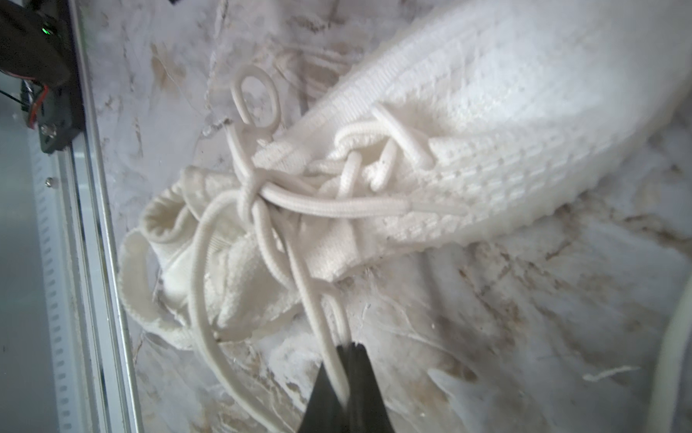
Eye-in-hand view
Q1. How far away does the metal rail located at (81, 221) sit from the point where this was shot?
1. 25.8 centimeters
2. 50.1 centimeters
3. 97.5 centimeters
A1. 1. 25.8 centimeters

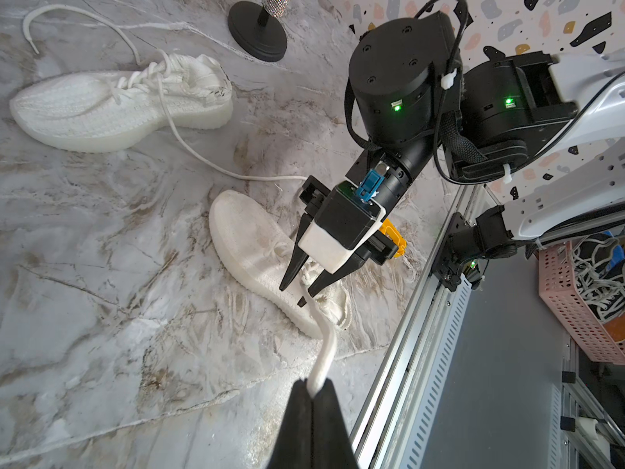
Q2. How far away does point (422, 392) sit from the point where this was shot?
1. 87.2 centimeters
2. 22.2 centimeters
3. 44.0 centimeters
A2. 3. 44.0 centimeters

